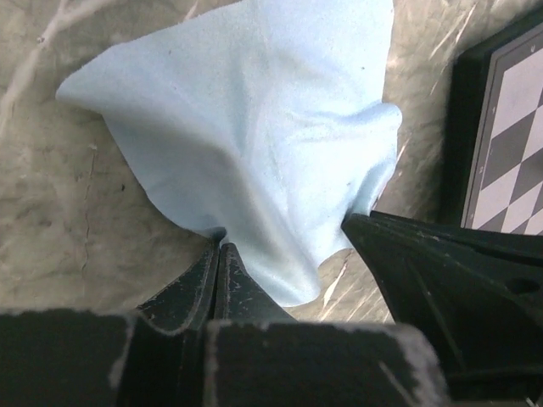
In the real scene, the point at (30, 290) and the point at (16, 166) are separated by 4.5 cm, point to point.
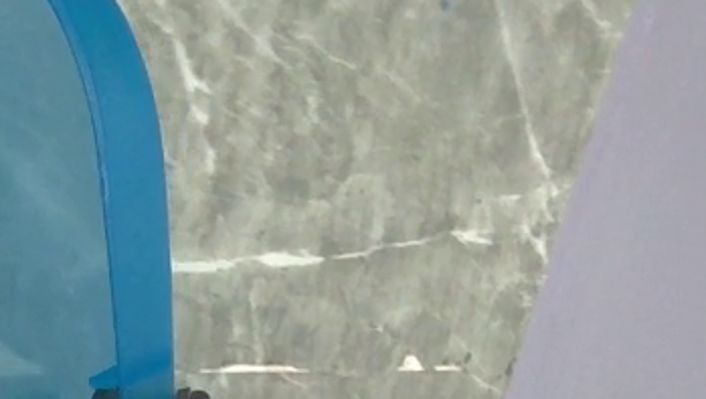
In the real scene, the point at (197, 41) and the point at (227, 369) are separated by 11.0 cm, point to point.
